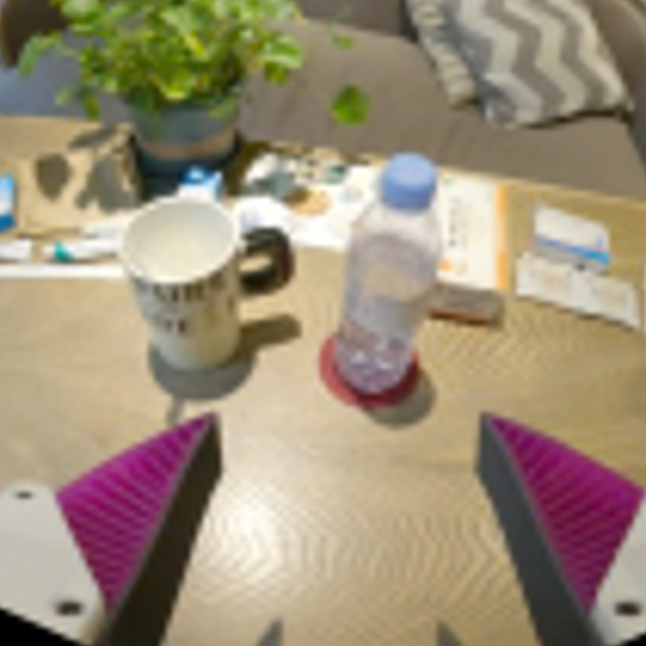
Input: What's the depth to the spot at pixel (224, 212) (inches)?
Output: Around 15.6 in
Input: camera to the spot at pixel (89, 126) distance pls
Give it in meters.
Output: Around 0.671 m
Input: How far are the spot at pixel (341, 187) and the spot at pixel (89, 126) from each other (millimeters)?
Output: Around 375 mm
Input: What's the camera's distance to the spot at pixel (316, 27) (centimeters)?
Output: Around 133.1 cm
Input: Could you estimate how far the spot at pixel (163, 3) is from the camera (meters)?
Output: Around 0.461 m
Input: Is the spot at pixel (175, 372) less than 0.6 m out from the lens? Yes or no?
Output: Yes
